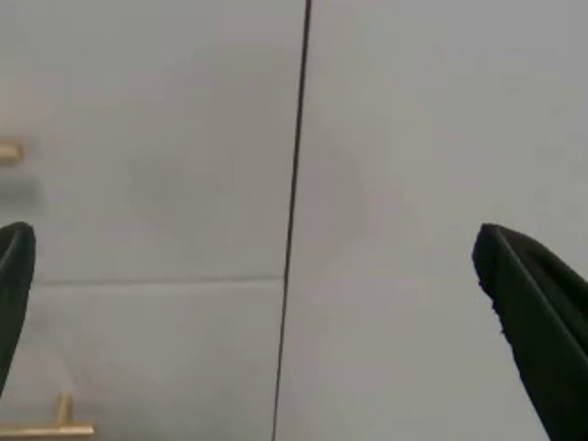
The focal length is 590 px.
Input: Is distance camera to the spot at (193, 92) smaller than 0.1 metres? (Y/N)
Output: N
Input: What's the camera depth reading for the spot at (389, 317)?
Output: approximately 0.399 metres
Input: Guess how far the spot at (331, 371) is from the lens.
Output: approximately 0.432 metres
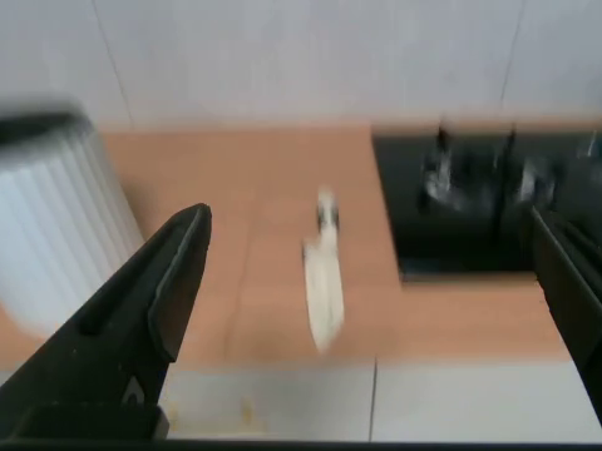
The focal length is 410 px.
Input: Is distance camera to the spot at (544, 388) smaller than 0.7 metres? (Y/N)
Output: Y
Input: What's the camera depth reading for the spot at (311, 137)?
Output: approximately 0.814 metres
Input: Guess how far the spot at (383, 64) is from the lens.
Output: approximately 0.805 metres
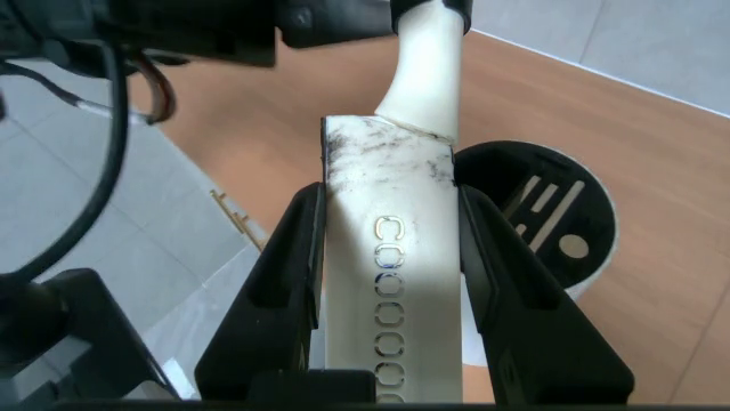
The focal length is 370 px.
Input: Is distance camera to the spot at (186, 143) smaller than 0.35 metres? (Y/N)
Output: N
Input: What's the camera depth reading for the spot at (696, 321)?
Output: approximately 0.416 metres
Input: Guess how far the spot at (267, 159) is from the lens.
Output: approximately 0.668 metres
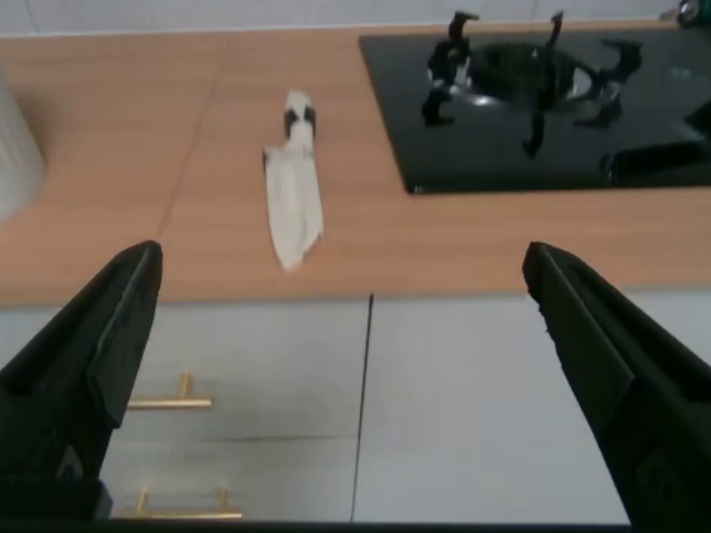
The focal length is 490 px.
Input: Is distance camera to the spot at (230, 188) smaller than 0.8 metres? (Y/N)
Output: Y
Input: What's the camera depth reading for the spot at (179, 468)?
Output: approximately 0.552 metres
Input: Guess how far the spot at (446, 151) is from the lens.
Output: approximately 0.455 metres
